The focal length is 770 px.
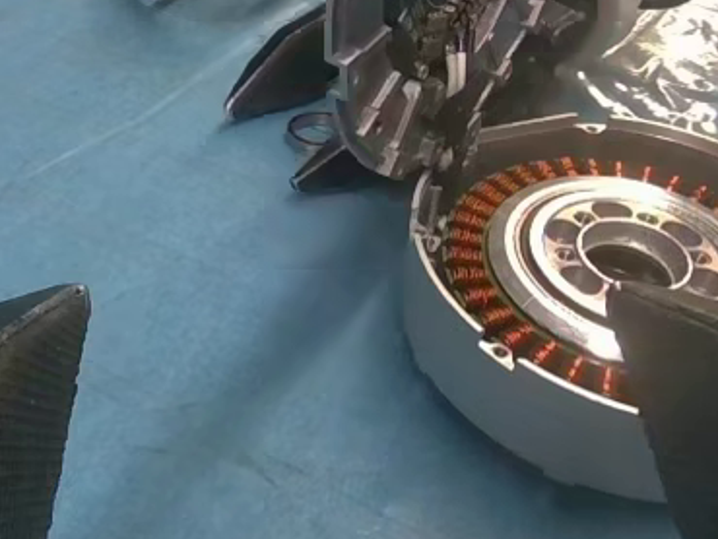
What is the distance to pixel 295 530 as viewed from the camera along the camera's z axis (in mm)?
148

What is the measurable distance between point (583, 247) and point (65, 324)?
0.114 m

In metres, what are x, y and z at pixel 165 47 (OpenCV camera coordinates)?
(-0.072, -0.084, 0.281)

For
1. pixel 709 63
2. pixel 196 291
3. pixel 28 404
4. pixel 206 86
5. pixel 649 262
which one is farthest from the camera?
pixel 709 63

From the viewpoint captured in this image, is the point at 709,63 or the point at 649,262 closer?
the point at 649,262

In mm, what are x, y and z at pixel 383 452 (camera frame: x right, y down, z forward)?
(5, 38, 162)

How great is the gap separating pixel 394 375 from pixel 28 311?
10.7cm

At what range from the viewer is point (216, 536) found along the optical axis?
0.479ft

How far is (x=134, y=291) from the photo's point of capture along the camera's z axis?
0.189m

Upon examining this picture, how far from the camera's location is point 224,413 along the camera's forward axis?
0.165m

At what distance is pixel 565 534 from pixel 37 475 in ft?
0.349

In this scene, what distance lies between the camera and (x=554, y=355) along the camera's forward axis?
146 millimetres

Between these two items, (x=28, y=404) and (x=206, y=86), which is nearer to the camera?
(x=28, y=404)

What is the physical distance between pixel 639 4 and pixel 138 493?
0.190 metres

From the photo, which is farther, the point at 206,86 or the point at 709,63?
the point at 709,63

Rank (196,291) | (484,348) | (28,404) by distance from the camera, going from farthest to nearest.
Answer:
(196,291)
(484,348)
(28,404)

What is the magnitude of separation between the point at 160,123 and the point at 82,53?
0.196 ft

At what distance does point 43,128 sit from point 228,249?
0.278 ft

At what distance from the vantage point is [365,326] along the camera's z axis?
187mm

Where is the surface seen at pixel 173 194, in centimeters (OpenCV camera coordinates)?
(-5.4, -2.2, 21.8)

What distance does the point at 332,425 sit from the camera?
0.165 metres

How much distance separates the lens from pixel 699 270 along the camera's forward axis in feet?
0.537

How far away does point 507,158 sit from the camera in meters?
0.190
